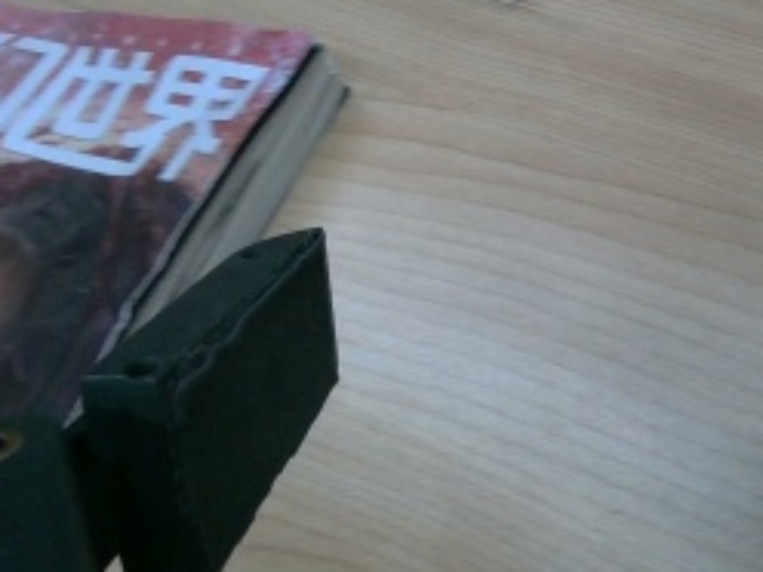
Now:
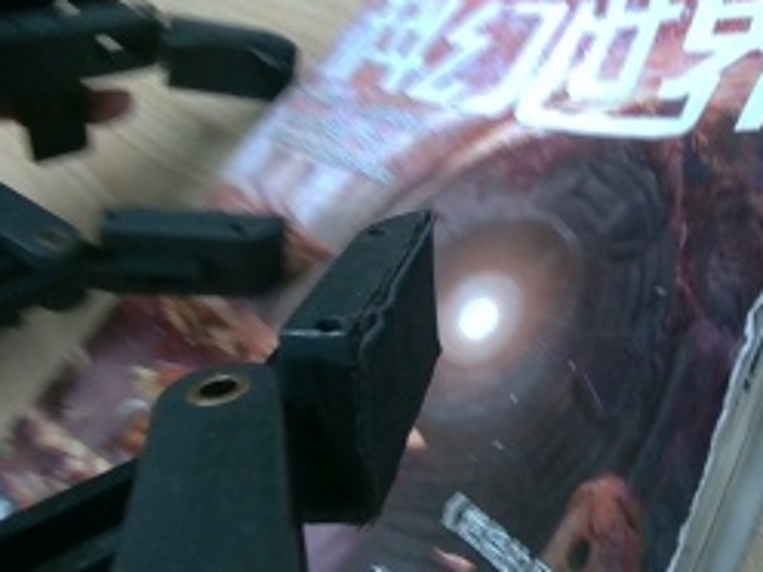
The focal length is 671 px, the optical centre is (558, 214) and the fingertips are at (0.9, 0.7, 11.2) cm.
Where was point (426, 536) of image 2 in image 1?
out of view
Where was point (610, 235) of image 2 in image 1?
[61, 247]
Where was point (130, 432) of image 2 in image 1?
out of view
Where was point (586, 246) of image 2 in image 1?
[41, 255]
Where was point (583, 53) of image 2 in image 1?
[72, 95]
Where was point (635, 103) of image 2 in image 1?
[103, 145]
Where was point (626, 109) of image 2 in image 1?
[95, 149]
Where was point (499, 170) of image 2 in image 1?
out of view
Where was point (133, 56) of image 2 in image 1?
out of view
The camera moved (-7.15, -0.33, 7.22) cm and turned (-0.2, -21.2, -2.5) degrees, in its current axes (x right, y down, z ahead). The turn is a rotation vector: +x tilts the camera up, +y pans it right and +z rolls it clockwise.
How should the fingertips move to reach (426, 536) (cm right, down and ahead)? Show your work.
In image 1: out of view, so can't triangulate
Depth ~ 12.2 cm
Right of the camera = (x - centre x) * depth / focal length = (426 - 558) * 12.2 / 671 = -2.4 cm
Down from the camera = (y - centre y) * depth / focal length = (536 - 214) * 12.2 / 671 = 5.9 cm
Offset = (right, down, depth) - fingertips = (-2.4, 5.9, 12.2) - (0.9, 0.7, 11.2) = (-3.3, 5.2, 1.0) cm
If I closed now, would that point be between the fingertips? no
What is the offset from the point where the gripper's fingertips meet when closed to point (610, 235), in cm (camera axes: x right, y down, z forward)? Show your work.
In image 1: (61, 247)
Lens distortion: small
With the camera's turn undone = (61, 247) rotated by (0.2, 21.2, 2.5) degrees = (373, 226)
Disparity in x = 373 - 610 = -237 px
Pixels from centre = 373 - 558 = -185 px
Depth = (focal length * move right - pixels from centre * move ahead) / disparity = (671 * (-7.15) - (-185) * 7.22) / (-237) = (-4797.65 - (-1335.7)) / (-237) = -3461.95 / (-237) = 14.6 cm
Right of the camera = (x - centre x) * depth / focal length = (610 - 558) * 14.6 / 671 = 1.1 cm
Down from the camera = (y - centre y) * depth / focal length = (235 - 214) * 14.6 / 671 = 0.5 cm
Offset = (right, down, depth) - fingertips = (1.1, 0.5, 14.6) - (0.9, 0.7, 11.2) = (0.2, -0.2, 3.4) cm
If I closed now, would that point be between the fingertips? no
